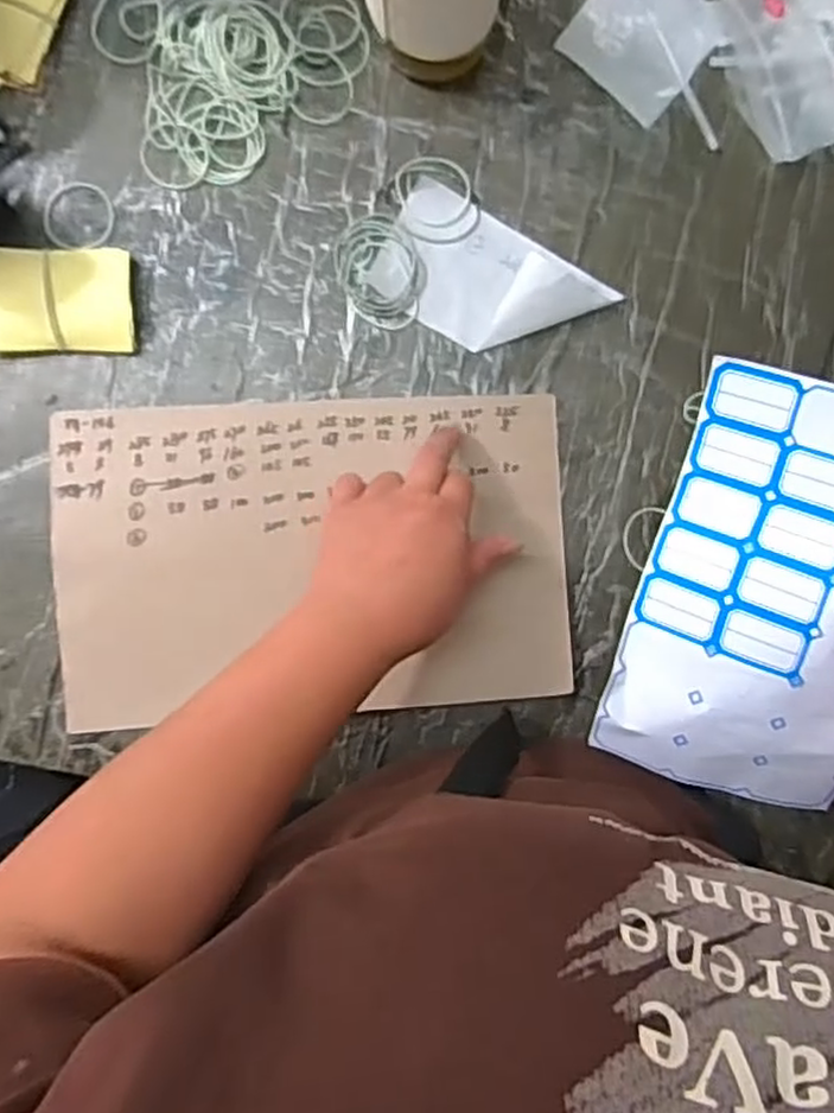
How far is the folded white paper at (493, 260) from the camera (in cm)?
54.2
